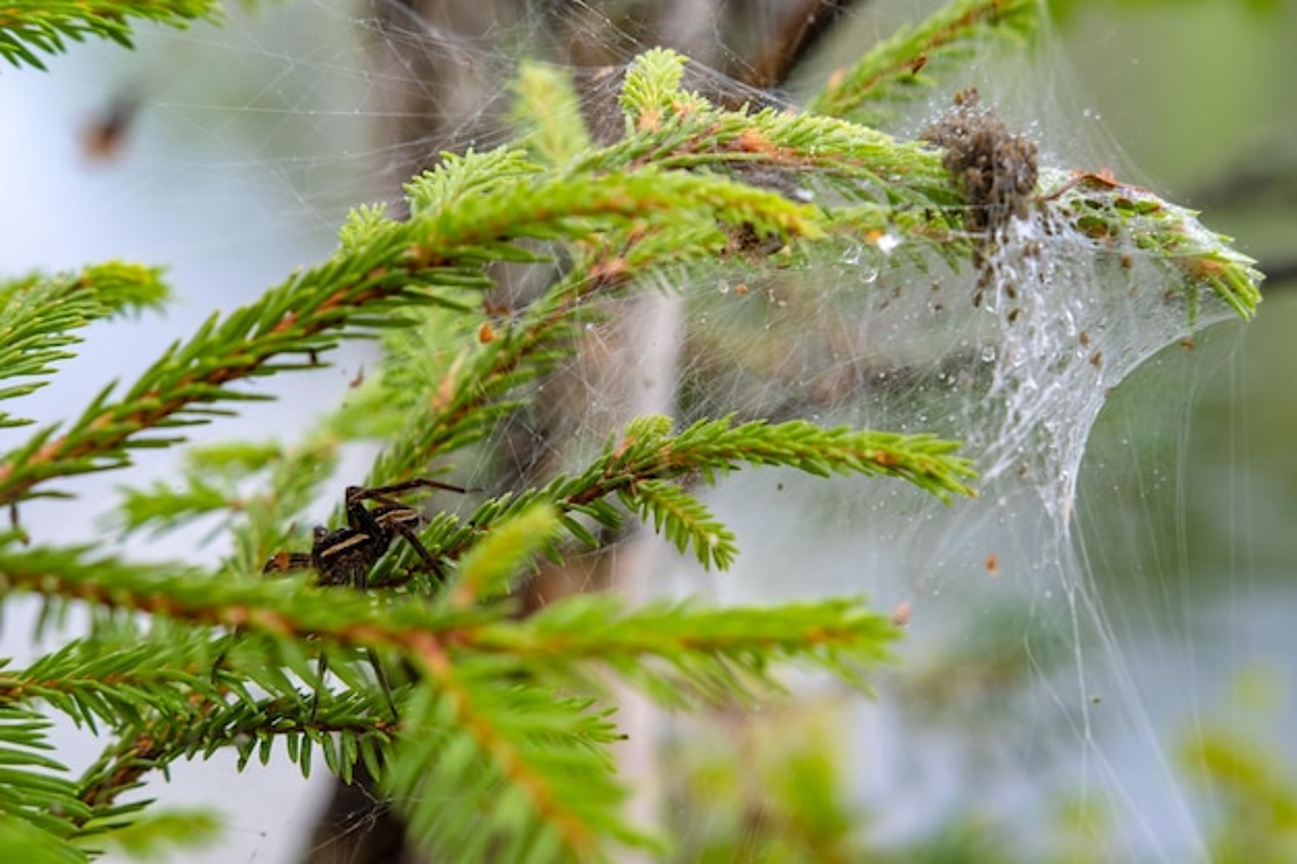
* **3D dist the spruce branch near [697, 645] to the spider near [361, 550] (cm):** 8.4
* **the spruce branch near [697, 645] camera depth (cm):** 17.3
